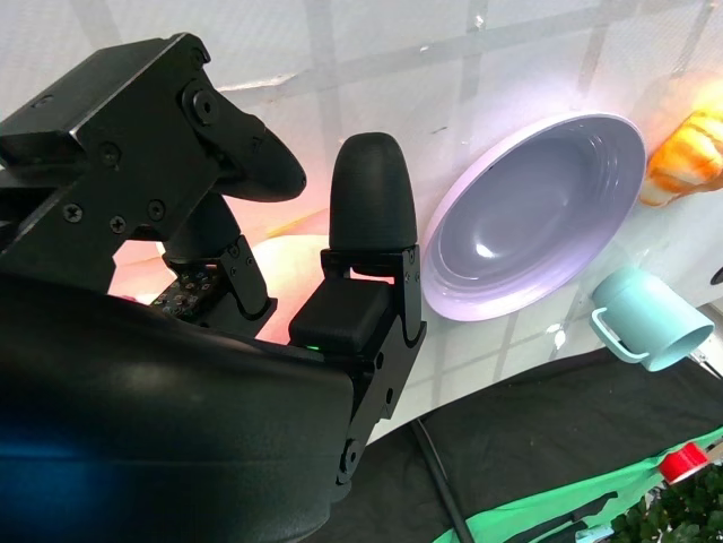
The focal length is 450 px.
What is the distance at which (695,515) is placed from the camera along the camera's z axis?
2.608 meters

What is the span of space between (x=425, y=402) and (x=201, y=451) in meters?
0.519

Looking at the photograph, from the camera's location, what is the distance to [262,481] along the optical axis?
7.4 cm

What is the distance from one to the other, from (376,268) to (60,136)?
89 mm

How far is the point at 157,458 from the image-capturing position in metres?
0.060

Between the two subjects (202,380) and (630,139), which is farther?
(630,139)

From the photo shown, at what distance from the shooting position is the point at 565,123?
0.284 meters

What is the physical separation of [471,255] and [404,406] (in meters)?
0.246

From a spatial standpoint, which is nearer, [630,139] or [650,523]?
[630,139]

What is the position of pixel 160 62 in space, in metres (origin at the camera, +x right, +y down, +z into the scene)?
(-0.037, -0.039, 0.080)

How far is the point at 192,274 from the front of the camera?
0.436ft

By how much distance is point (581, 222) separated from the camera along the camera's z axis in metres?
0.372

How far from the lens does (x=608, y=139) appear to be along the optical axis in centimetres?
30.4

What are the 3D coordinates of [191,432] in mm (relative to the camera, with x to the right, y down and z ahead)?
(-24, 22, 62)

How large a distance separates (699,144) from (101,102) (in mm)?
404

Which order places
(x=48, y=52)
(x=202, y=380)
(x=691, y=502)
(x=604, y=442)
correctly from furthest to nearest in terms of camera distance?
(x=691, y=502)
(x=604, y=442)
(x=48, y=52)
(x=202, y=380)

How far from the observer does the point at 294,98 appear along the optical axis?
0.230m

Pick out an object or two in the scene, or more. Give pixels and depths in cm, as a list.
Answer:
- mug (651,318): 44.3 cm
- plate (589,152): 31.9 cm
